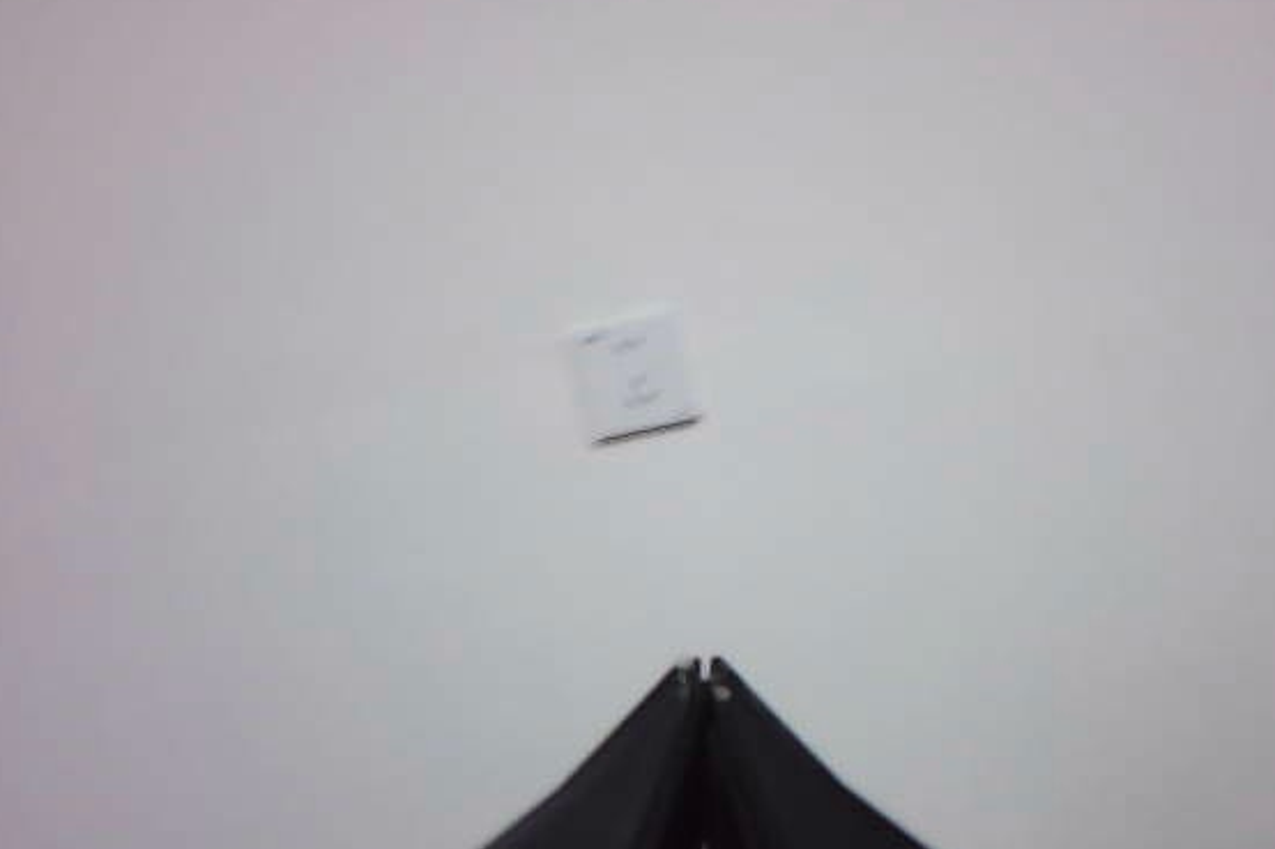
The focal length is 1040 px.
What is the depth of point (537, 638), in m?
0.839
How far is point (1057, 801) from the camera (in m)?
0.841
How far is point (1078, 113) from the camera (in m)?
0.876
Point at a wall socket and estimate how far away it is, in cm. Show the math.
Pixel: (636, 373)
Opposite edges: (615, 316), (646, 439)
Span in the image = √((646 - 615)² + (439 - 316)²) = 127 px
Real span ≈ 10.5 cm
Depth = focal length · real span / span in the image = 1040 · 10.5 / 127 = 86.0 cm
